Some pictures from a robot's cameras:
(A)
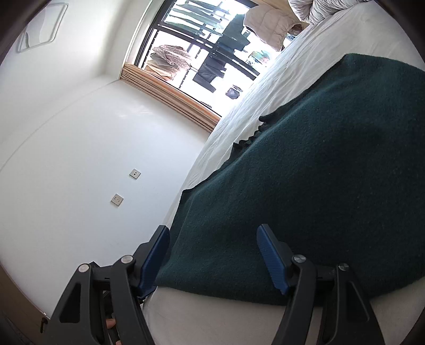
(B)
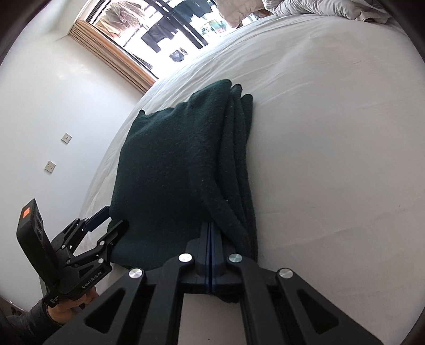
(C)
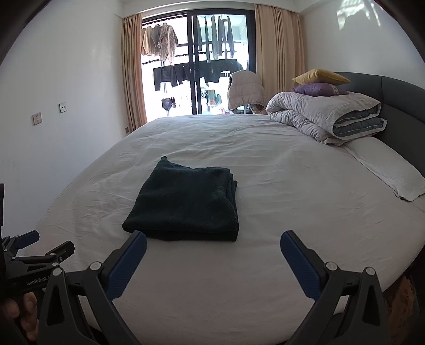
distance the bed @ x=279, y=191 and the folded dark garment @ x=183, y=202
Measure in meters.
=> about 0.28 m
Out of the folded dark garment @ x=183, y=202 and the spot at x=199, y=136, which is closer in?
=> the folded dark garment @ x=183, y=202
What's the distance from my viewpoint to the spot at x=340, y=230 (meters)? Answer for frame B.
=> about 0.08 m
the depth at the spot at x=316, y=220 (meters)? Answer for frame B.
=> about 0.09 m
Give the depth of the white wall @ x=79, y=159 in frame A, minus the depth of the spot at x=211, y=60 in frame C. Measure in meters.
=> -1.21 m
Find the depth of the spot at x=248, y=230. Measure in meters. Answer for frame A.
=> about 0.15 m
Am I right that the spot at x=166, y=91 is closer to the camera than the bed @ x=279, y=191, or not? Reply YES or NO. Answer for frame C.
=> NO
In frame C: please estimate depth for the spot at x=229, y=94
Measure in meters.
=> about 2.02 m
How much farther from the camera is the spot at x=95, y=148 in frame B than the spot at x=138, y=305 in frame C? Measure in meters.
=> 1.10 m
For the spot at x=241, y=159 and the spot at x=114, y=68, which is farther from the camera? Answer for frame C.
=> the spot at x=114, y=68
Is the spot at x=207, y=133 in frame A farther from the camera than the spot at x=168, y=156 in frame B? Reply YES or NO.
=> YES
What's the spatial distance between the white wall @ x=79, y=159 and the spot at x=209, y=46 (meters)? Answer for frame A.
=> about 2.21 m
